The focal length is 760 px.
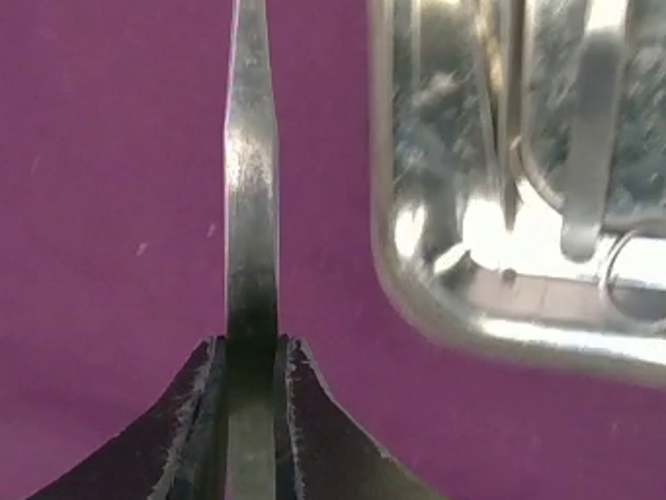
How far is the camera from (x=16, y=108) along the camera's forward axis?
0.28 m

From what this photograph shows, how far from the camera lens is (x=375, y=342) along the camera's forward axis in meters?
0.25

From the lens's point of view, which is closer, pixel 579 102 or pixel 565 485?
pixel 579 102

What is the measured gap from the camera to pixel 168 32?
24.4 centimetres

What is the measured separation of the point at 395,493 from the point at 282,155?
173 millimetres

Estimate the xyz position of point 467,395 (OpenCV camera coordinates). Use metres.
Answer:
(0.041, 0.045, 0.238)

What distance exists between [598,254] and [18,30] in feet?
0.70

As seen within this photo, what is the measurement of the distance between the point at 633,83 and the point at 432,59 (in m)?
0.05

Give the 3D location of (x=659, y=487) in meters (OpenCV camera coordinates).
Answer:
(0.092, 0.067, 0.222)

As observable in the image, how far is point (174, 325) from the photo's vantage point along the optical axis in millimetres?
279

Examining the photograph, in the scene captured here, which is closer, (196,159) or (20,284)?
(196,159)

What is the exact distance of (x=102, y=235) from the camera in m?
0.28

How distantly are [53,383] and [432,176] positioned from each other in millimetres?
190

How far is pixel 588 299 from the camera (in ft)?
0.70

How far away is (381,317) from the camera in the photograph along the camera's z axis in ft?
0.80

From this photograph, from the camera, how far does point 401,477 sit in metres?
0.08

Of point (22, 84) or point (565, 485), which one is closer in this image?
point (565, 485)
